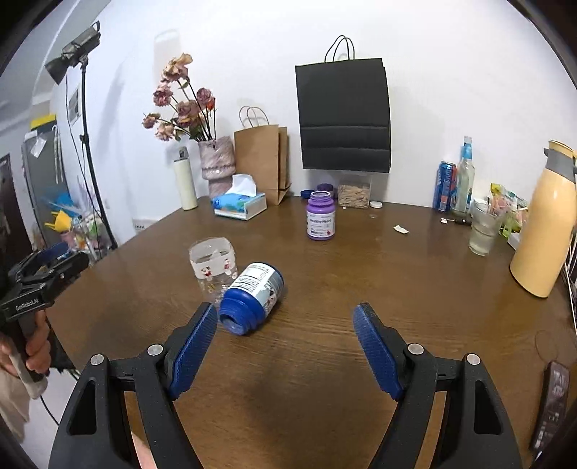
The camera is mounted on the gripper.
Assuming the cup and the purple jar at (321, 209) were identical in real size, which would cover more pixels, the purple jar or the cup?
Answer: the cup
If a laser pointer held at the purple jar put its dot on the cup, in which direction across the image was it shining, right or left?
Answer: left
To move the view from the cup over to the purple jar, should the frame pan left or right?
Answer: right
